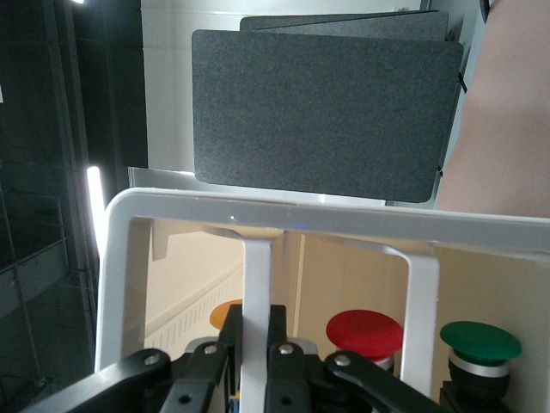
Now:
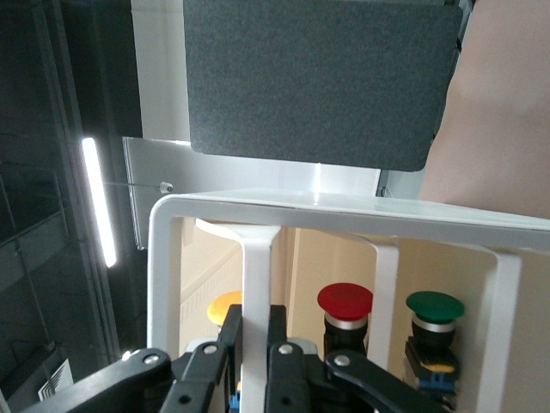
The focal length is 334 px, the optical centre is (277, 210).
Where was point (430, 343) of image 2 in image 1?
[476, 392]
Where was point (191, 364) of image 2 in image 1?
on the gripper
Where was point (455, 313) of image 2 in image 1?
[508, 352]
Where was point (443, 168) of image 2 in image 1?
[462, 186]
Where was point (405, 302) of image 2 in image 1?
[439, 334]
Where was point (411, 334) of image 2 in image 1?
[448, 378]
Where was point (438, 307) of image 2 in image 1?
[485, 343]
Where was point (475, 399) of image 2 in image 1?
out of view
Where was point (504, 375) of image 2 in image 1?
out of view
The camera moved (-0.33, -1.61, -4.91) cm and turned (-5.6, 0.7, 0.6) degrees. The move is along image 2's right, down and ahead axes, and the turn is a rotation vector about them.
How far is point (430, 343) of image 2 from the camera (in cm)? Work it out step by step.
Same point in image 1: (476, 392)
Lens distortion: small
Without the rotation = (476, 392) rotated by (5.6, -0.7, -0.6) degrees = (463, 349)
Disparity in x = 463 - 430 = 33 px
Pixels from centre = 463 - 277 = 186 px
Depth = (focal length * move right - pixels from centre * move ahead) / disparity = (334 * (-0.33) - 186 * (-4.91)) / 33 = (-110.22 - (-913.26)) / 33 = 803.04 / 33 = 24.3 cm
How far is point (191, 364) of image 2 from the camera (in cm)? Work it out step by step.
Same point in image 1: it moves with the camera, so can't triangulate
Depth by eye ≈ 10.8 cm
